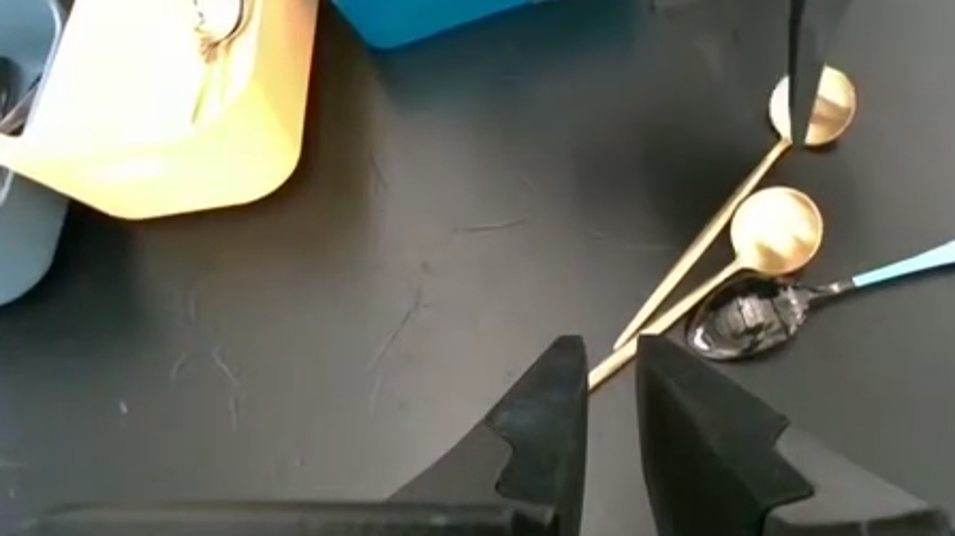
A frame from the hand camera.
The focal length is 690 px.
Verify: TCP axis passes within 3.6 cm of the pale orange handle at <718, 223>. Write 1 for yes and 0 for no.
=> 0
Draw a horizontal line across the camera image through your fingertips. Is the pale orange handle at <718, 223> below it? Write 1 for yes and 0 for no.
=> 0
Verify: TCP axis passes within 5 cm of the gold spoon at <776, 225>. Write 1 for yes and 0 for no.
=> 0
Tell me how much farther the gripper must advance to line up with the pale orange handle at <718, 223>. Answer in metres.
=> 0.215 m
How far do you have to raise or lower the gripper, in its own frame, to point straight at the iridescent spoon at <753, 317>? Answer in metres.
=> down 0.079 m
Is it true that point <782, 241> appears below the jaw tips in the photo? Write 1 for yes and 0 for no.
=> 0
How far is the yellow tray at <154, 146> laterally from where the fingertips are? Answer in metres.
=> left 0.192 m
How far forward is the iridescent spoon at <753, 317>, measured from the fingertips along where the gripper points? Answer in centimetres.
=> 17.8 cm
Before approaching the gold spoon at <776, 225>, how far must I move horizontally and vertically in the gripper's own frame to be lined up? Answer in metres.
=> right 0.093 m, down 0.042 m
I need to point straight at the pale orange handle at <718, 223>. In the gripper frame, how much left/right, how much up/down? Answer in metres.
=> right 0.073 m, down 0.048 m
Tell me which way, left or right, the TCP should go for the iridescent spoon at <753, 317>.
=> right
